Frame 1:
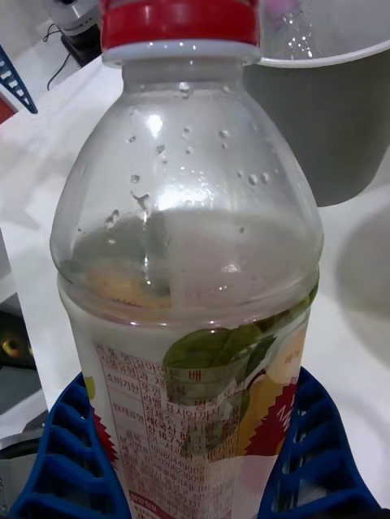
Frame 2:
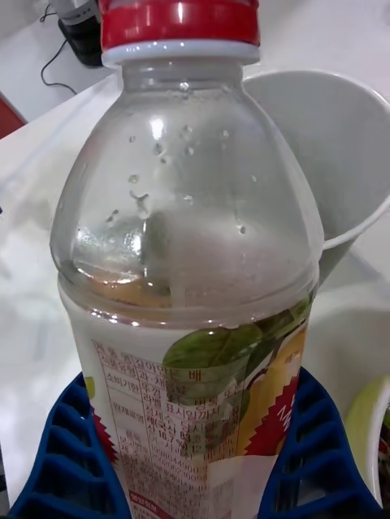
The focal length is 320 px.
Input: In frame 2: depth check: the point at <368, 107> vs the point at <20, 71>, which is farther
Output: The point at <20, 71>.
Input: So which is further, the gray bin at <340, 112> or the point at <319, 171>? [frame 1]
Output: The point at <319, 171>.
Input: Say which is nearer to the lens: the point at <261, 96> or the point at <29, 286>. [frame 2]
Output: The point at <261, 96>.
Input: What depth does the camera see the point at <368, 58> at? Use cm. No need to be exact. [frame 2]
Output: 58 centimetres.
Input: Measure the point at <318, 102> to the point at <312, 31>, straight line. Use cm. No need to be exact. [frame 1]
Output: 13 centimetres.
